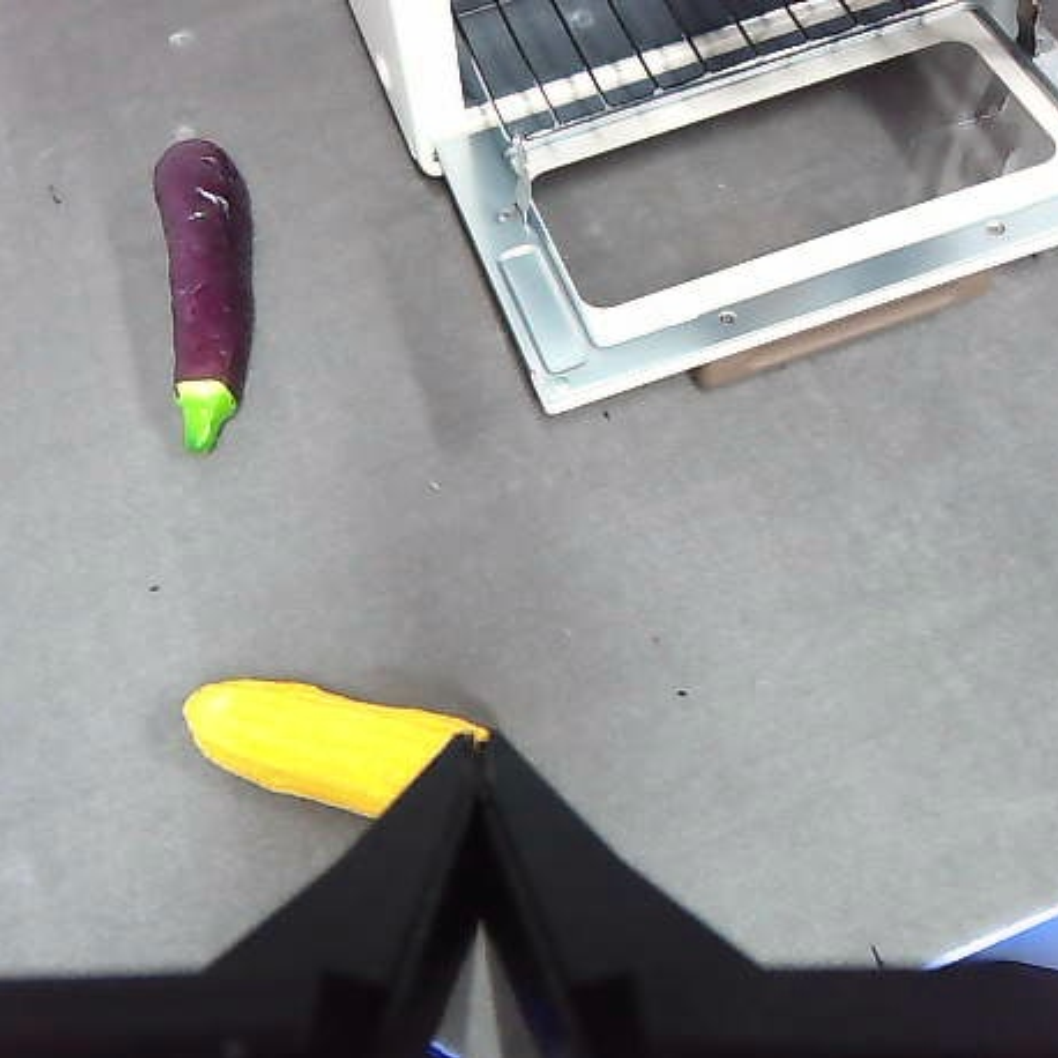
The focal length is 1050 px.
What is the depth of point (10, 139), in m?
0.598
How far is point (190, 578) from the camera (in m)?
0.472
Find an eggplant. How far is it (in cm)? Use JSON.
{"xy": [199, 190], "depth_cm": 51.5}
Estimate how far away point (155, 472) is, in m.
0.497
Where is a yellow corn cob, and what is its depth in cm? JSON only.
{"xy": [292, 738], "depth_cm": 39.4}
